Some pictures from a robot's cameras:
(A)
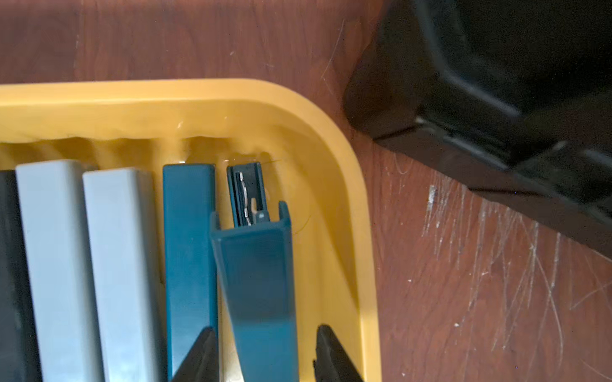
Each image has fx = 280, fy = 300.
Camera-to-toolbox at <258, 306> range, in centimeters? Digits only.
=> 11.9
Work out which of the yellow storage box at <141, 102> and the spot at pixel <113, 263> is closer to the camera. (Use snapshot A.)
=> yellow storage box at <141, 102>
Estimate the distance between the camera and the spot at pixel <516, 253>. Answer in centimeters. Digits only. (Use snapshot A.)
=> 21.6
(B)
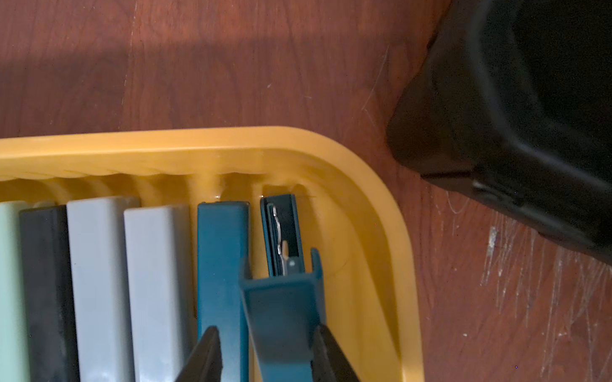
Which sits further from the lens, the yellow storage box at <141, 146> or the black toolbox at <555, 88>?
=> yellow storage box
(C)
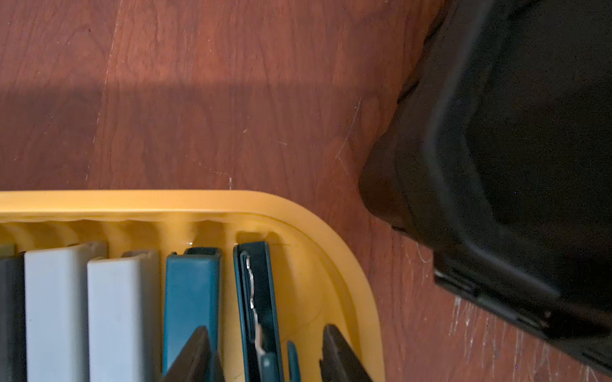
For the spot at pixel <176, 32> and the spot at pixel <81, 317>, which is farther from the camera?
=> spot at pixel <176, 32>
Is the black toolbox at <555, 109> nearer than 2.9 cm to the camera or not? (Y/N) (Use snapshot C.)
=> N
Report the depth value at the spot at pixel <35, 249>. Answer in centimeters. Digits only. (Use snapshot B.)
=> 13.4
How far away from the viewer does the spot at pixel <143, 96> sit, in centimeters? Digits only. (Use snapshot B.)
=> 17.4
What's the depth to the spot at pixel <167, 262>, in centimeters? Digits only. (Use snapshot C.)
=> 13.8
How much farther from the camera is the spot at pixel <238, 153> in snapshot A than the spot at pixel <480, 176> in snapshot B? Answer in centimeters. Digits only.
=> 9.6
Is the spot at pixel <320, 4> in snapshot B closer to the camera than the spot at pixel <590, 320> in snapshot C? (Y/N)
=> N
